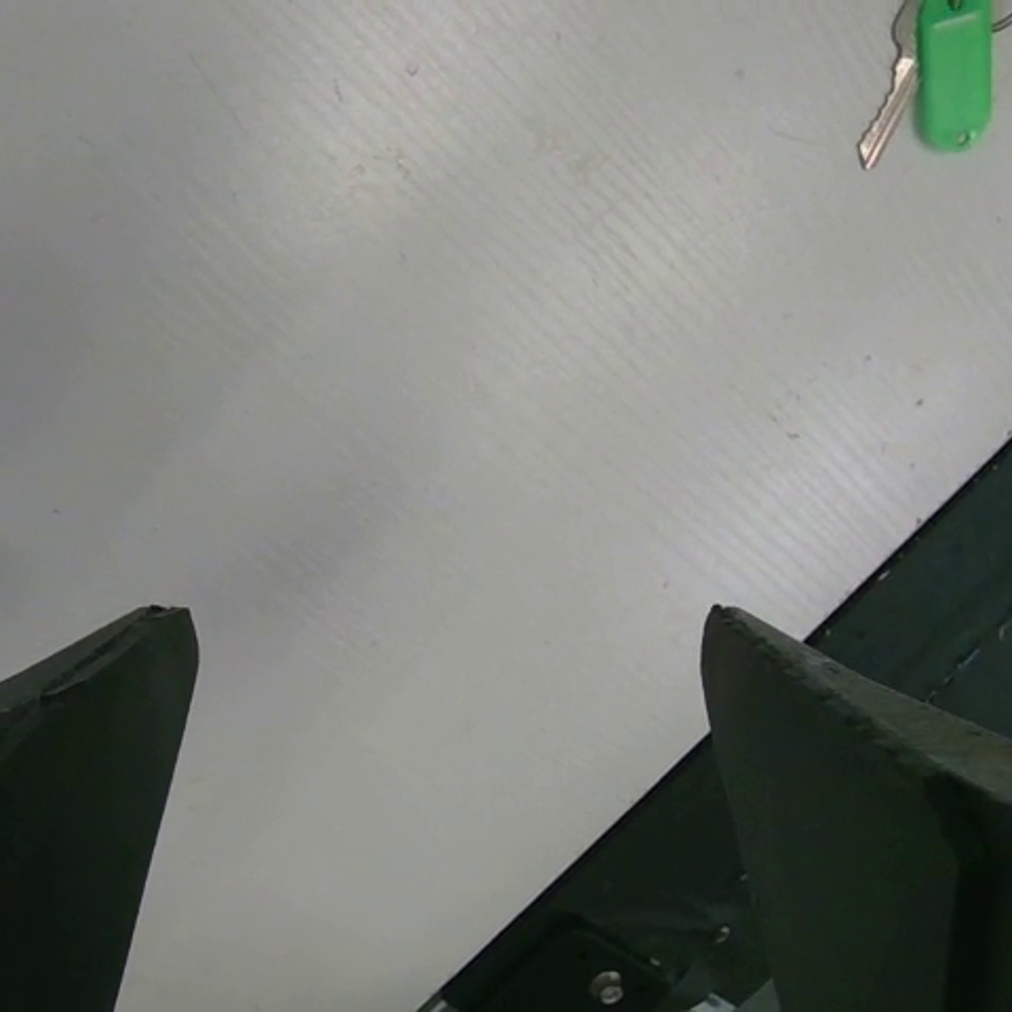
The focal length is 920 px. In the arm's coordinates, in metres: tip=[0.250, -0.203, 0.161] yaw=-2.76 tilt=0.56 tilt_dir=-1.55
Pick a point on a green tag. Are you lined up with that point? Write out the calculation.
Green tag: at (945, 117)
Going straight down, the gripper lands at: (346, 417)
Offset right in the image ~ 0.181 m
Offset up in the image ~ 0.087 m
Image right, in the arm's axes = (cos(yaw), sin(yaw)) = (cos(-2.76), sin(-2.76)) = (-0.928, -0.372)
Image up, in the arm's axes = (-sin(yaw), cos(yaw)) = (0.372, -0.928)
Move = offset right * image right + offset up * image up = 0.181 * (-0.928, -0.372) + 0.087 * (0.372, -0.928) = (-0.136, -0.148) m
New position = tip + move = (0.250, -0.203) + (-0.136, -0.148) = (0.114, -0.351) m
Length of the move = sqrt((-0.136)**2 + (-0.148)**2) = 0.201 m
Lined up (within 0.02 m)? 0.201 >= 0.02, so no
